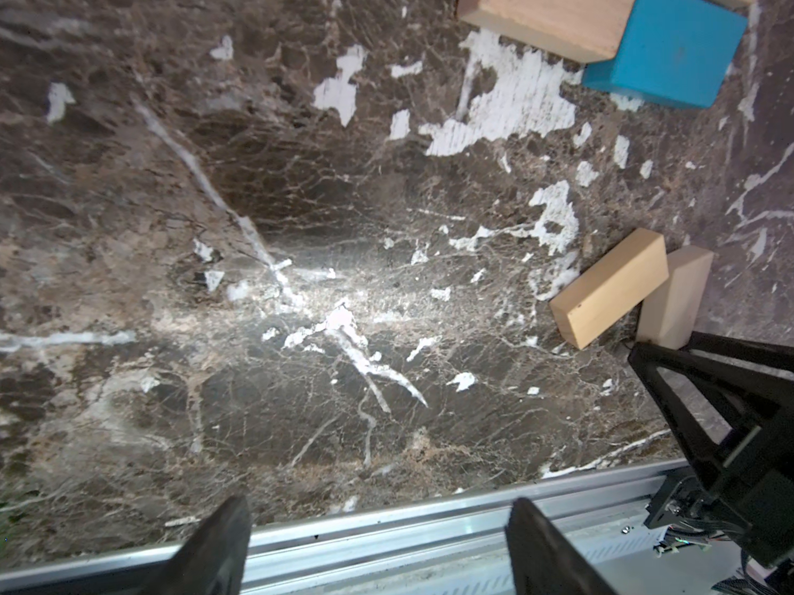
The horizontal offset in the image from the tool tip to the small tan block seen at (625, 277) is 0.127 meters right.
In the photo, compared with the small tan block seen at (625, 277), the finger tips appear lower.
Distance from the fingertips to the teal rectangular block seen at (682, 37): 0.191 meters.
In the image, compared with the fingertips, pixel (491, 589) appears lower.
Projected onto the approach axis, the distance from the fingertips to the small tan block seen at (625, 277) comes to 0.109 meters.
